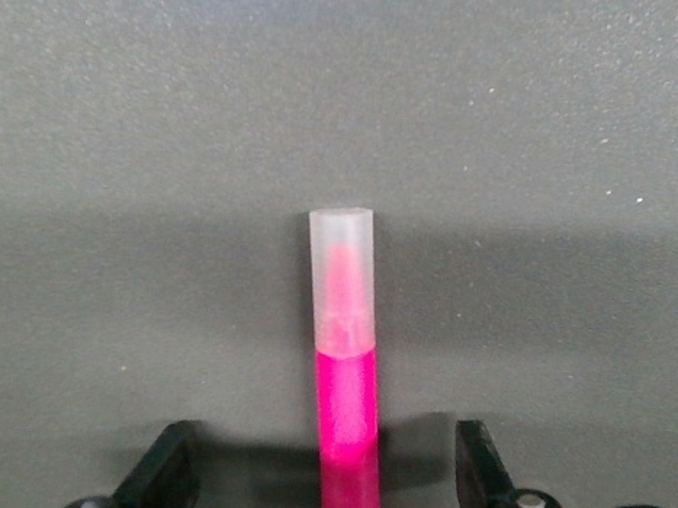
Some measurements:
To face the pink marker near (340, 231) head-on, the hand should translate 0.005m to the right and 0.070m up.
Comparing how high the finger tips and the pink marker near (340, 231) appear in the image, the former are lower.
